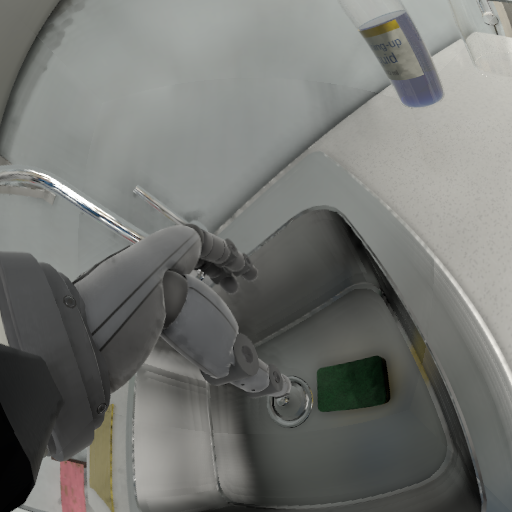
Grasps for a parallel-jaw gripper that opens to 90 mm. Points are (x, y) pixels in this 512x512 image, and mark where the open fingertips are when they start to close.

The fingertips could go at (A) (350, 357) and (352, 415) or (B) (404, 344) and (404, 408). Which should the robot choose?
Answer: A

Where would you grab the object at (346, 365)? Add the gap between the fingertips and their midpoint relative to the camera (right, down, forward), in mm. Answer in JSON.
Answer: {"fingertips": [[352, 356], [357, 415]], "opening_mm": 86, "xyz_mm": [135, 176, 253]}

